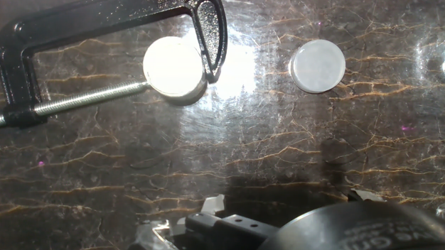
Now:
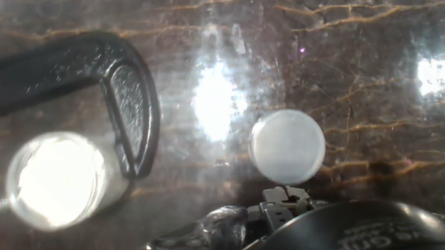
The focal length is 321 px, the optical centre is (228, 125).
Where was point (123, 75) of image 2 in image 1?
[205, 8]
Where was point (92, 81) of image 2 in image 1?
[184, 10]
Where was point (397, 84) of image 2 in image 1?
[399, 30]
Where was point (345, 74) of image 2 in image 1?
[363, 19]
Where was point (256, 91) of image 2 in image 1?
[298, 27]
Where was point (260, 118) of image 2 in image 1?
[299, 46]
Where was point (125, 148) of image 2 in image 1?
[207, 58]
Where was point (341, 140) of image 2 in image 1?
[356, 66]
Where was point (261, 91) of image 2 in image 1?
[302, 27]
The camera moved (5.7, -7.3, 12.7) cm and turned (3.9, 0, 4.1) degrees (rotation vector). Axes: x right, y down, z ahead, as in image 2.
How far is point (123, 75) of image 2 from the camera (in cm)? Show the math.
Same point in image 1: (205, 8)
Lens distortion: small
Without the rotation = (205, 8) rotated by (-3.9, 0, -4.1) degrees = (198, 34)
Shift in x = 198 − 123 = 75 px
Pixels from centre = 198 − 228 = -30 px
Depth = (focal length × move right − pixels from centre × move ahead) ÷ shift = (321 × 5.7 − (-30) × 12.7) ÷ 75 = (1829.7 − (-381)) ÷ 75 = 2210.7 ÷ 75 = 29.5 cm
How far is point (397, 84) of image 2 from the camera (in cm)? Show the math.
Same point in image 1: (399, 30)
Lens distortion: small
Without the rotation = (399, 30) rotated by (-3.9, 0, -4.1) degrees = (389, 42)
Shift in y = 42 − 84 = -42 px
Pixels from centre = 42 − 125 = -83 px
Depth = (focal length × move down − pixels from centre × move ahead) ÷ shift = (321 × (-7.3) − (-83) × 12.7) ÷ (-42) = (-2343.3 − (-1054.1)) ÷ (-42) = -1289.2 ÷ (-42) = 30.7 cm
